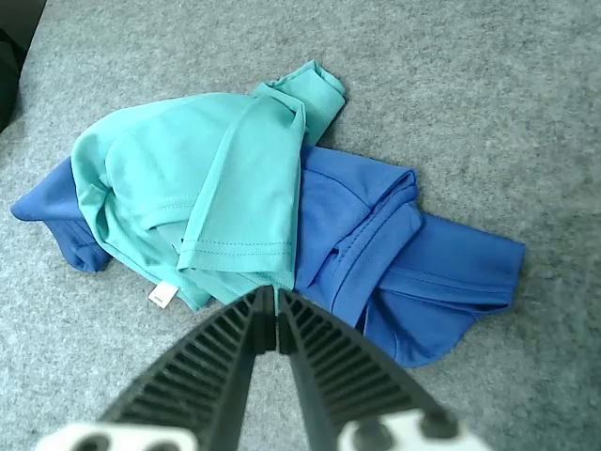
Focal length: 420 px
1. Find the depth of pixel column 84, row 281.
344 mm
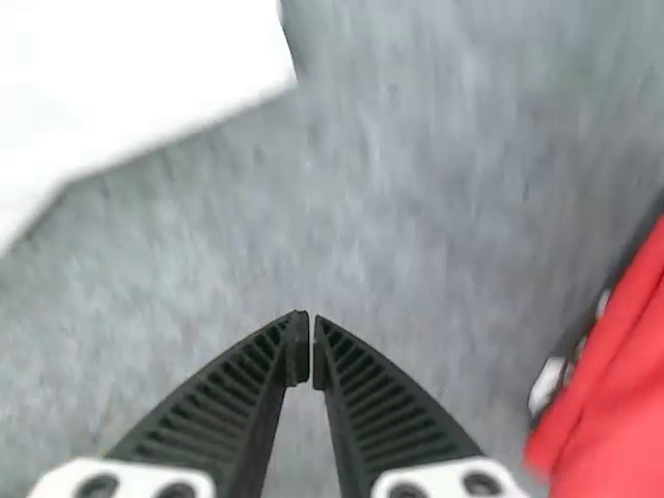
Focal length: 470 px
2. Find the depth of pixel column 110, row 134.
188 mm
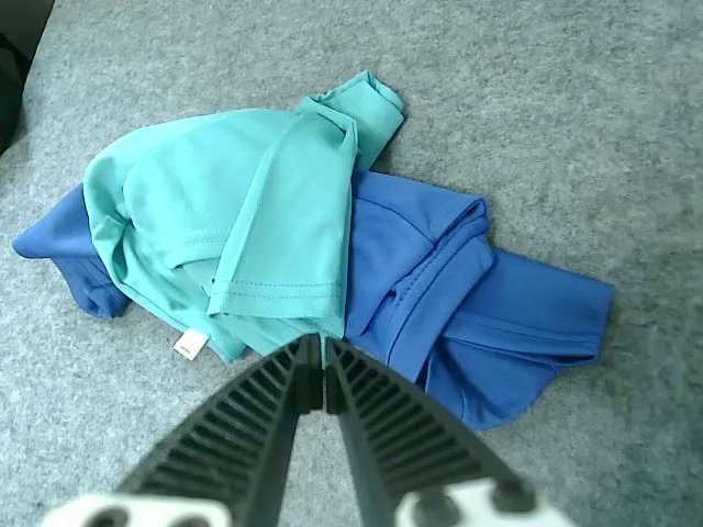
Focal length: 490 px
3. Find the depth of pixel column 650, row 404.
224 mm
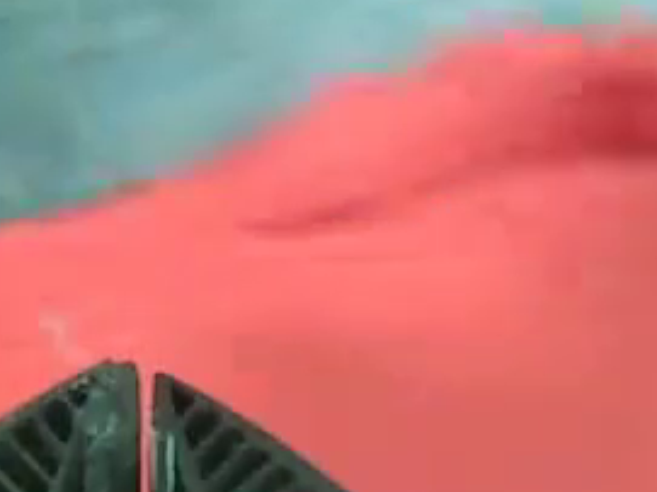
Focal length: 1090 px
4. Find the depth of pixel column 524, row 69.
188 mm
